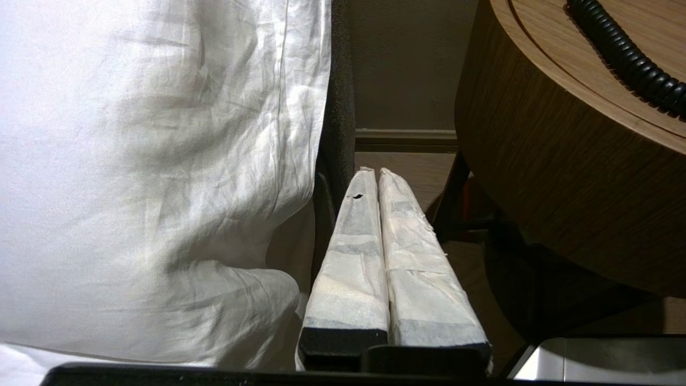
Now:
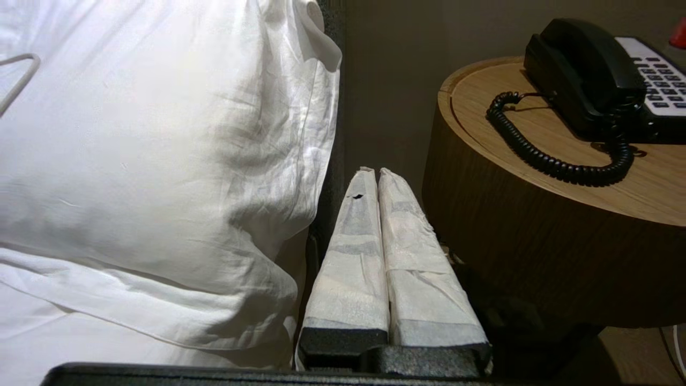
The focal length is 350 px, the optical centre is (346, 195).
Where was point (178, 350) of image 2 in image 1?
out of view
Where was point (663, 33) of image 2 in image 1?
out of view
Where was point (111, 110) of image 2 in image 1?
out of view
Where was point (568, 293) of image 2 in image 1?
[662, 272]
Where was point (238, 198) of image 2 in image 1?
[179, 223]
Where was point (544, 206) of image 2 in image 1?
[663, 174]
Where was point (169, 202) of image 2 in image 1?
[59, 259]
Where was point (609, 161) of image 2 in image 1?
out of view
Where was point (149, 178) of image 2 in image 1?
[14, 221]
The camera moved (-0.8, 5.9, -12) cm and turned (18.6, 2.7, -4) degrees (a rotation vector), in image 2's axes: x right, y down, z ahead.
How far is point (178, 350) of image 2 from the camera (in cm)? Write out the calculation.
Match in image 1: out of view, so can't triangulate
Estimated depth ~ 23.8 cm
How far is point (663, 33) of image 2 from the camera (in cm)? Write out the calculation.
Match in image 1: out of view, so can't triangulate
Estimated depth ~ 65.3 cm
